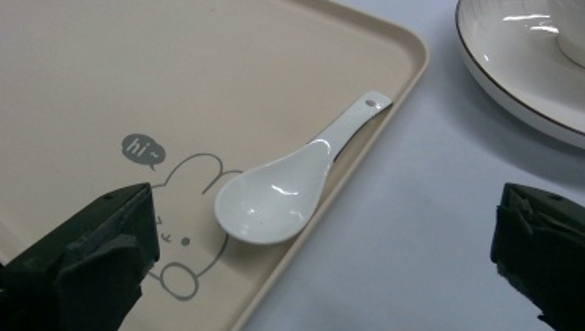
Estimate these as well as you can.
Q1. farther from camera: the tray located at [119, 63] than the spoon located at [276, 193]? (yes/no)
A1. yes

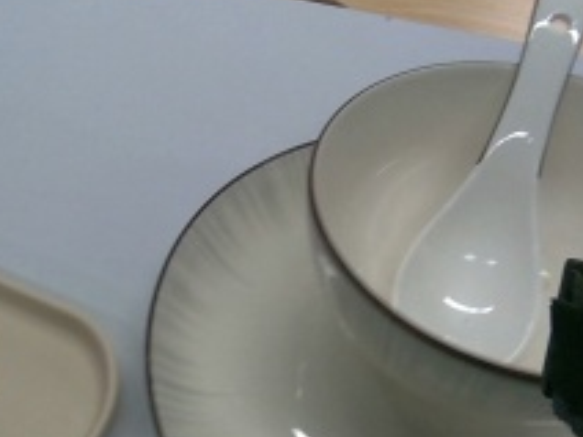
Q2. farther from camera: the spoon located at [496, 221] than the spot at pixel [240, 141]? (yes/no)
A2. no

